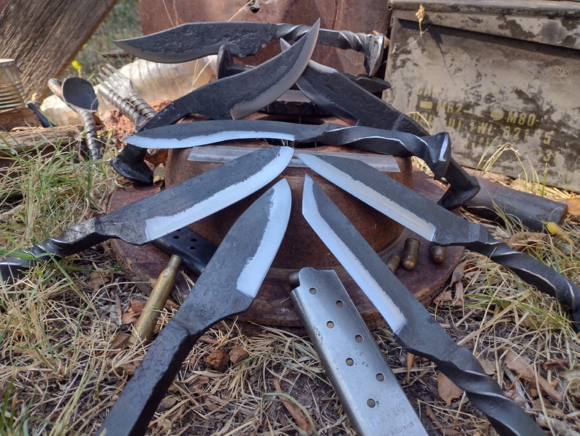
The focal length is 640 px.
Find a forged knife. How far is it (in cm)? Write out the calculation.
Pixel: (302, 135)
Edge pixels: (126, 137), (448, 146)
Span in the image = √((448 - 126)² + (146 - 137)²) = 322 px
True span ≈ 24.9 cm
Depth = focal length × true span / span in the image = 640 × 24.9 / 322 = 49.5 cm
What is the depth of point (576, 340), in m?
0.485
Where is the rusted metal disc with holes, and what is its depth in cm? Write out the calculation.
Pixel: (292, 245)
Edge pixels: (111, 242), (459, 254)
Span in the image = √((459 - 111)² + (254 - 242)²) = 348 px
True span ≈ 26.5 cm
Depth = focal length × true span / span in the image = 640 × 26.5 / 348 = 48.7 cm
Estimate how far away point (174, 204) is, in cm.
44.9
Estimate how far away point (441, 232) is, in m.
0.456
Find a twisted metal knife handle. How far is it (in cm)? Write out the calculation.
Pixel: (468, 377)
Edge pixels: (405, 328), (531, 434)
Span in the image = √((531 - 405)² + (434 - 328)²) = 165 px
True span ≈ 10.0 cm
Depth = focal length × true span / span in the image = 640 × 10.0 / 165 = 38.8 cm
